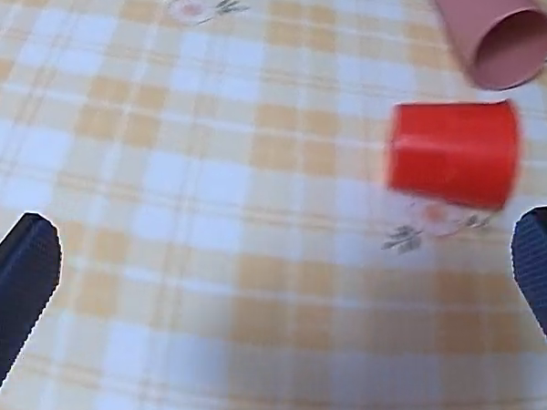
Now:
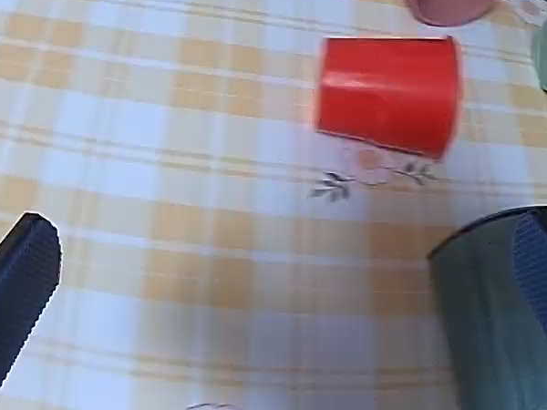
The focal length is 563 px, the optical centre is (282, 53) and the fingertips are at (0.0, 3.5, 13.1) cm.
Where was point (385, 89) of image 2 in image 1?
[449, 150]
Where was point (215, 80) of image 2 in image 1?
[292, 142]
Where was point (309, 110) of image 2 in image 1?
[380, 170]
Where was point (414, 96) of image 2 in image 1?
[476, 155]
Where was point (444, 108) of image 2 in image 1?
[503, 166]
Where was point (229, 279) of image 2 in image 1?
[311, 323]
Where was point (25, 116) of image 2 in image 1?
[115, 173]
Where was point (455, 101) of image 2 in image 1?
[513, 159]
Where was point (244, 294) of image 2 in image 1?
[325, 337]
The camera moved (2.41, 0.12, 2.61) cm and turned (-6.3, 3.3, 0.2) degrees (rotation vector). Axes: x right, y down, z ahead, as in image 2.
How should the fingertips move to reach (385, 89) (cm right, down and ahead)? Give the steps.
Same point in image 1: (449, 150)
Lens distortion: too large to triangulate
Depth ≈ 26.3 cm
Right of the camera = (x - centre x) × depth / focal length = (385 - 282) × 26.3 / 563 = 4.8 cm
Down from the camera = (y - centre y) × depth / focal length = (89 - 53) × 26.3 / 563 = 1.7 cm
From the fingertips = (right, down, depth) - fingertips = (4.8, 1.7, 26.3) - (0.0, 3.5, 13.1) = (4.8, -1.8, 13.2) cm
Would closing now pinch that exact spot? no
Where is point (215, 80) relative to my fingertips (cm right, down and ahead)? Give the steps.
Same point in image 1: (292, 142)
Lens distortion: small
With the camera's turn undone = (292, 142) rotated by (6.3, -3.3, -0.2) degrees = (260, 79)
Parallax in x = 260 - 215 = 45 px
Pixels from centre = 260 - 282 = -22 px
Depth = (focal length × move right - pixels from centre × move ahead) / parallax = (563 × 2.41 - (-22) × 2.61) / 45 = (1356.83 - (-57.42)) / 45 = 1414.25 / 45 = 31.4 cm
Right of the camera = (x - centre x) × depth / focal length = (215 - 282) × 31.4 / 563 = -3.7 cm
Down from the camera = (y - centre y) × depth / focal length = (80 - 53) × 31.4 / 563 = 1.5 cm
From the fingertips = (right, down, depth) - fingertips = (-3.7, 1.5, 31.4) - (0.0, 3.5, 13.1) = (-3.7, -2.0, 18.3) cm
Would closing now pinch that exact spot? no
